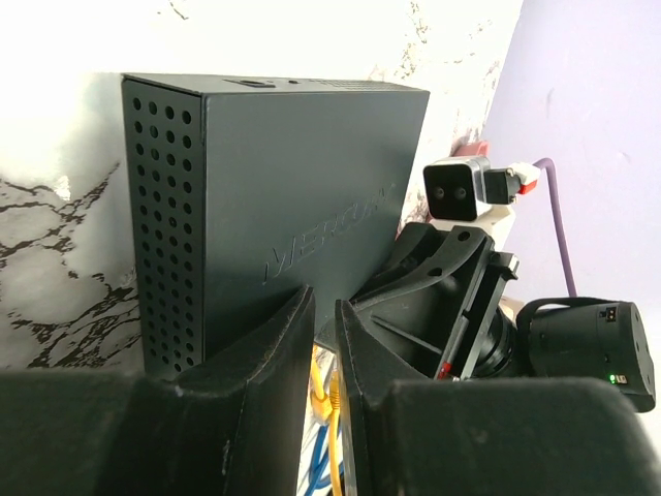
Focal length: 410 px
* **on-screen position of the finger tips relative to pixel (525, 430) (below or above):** above
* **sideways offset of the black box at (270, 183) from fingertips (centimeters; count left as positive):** 1
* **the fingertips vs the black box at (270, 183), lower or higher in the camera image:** lower
